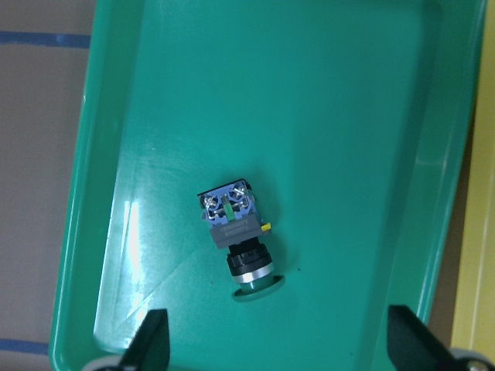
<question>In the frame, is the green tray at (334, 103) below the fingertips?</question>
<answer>no</answer>
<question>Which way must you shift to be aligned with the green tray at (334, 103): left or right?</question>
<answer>right</answer>
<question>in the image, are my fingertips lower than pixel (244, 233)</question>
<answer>yes</answer>
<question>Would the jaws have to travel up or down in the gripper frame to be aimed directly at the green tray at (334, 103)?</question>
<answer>up</answer>
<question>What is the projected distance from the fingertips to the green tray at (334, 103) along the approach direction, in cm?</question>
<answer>10.6 cm</answer>
